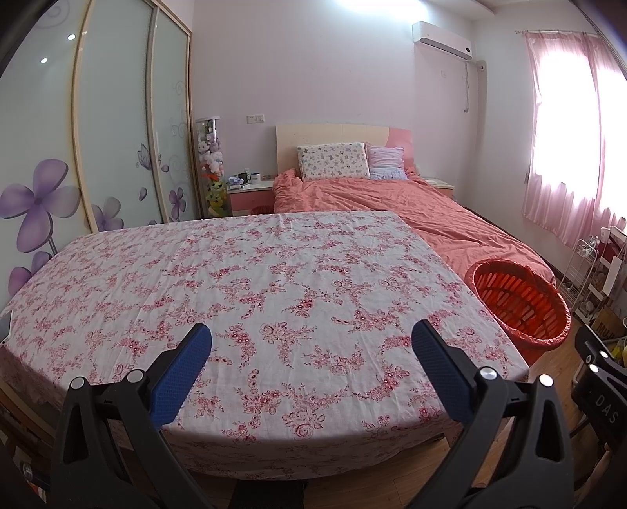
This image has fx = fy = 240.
Need depth of the floral cloth at pixel 251,282 from the camera. Round it. Maybe 40 cm.
Say which is more distant from the camera: pixel 139,233 or pixel 511,171. Pixel 511,171 lies farther out.
Tell me the distance between the floral cloth at pixel 251,282 and pixel 267,392. Round it. Estimated: 21 cm.
Tell me the distance from the camera to pixel 419,126. Round it. Pixel 419,126 sits about 237 cm away.
Compute the depth of pixel 267,392 in camera coordinates. Round it. Approximately 22 cm.
Is pixel 423,170 nearer the camera than pixel 180,435, or is it the reverse? That's pixel 180,435.
